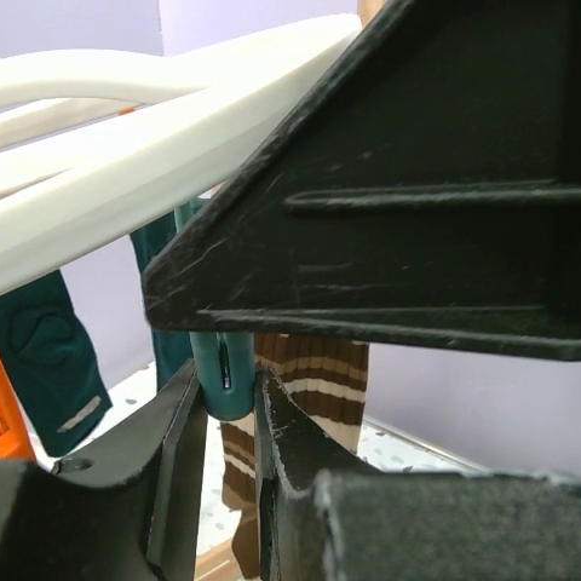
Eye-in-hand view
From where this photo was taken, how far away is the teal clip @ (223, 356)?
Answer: 118 millimetres
